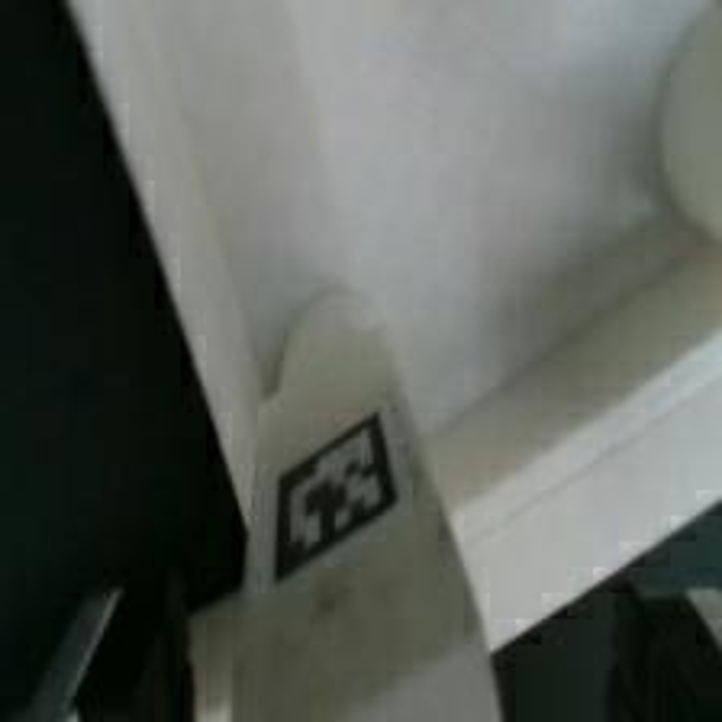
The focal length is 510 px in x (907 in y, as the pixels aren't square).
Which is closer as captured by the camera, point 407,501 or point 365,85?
point 407,501

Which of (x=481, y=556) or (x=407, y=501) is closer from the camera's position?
(x=407, y=501)

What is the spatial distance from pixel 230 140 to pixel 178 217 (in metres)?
0.026

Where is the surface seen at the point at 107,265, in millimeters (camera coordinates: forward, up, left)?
(132, 13, 67)

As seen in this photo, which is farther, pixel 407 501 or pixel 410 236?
pixel 410 236

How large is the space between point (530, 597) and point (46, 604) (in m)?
0.136

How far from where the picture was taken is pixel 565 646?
176 millimetres

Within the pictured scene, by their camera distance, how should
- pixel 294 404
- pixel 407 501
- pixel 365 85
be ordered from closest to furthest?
pixel 407 501 → pixel 294 404 → pixel 365 85

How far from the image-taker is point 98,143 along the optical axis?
0.415ft

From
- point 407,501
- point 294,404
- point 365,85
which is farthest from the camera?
point 365,85

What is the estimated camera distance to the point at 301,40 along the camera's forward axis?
5.05 inches

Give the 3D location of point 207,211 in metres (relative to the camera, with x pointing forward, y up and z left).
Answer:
(0.130, 0.021, 0.040)

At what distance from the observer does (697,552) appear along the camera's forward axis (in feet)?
0.572

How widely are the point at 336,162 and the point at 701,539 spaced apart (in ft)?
0.468

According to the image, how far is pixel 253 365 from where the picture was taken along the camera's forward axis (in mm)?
136

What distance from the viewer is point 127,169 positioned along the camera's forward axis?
0.421ft

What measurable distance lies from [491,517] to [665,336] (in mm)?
54

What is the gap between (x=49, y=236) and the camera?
0.129 m

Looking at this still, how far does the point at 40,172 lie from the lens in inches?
4.96

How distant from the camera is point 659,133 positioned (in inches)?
5.68

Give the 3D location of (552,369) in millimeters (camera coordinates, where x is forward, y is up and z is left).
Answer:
(148, -2, -54)

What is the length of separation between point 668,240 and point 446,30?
76 millimetres

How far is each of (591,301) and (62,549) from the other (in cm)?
15.8
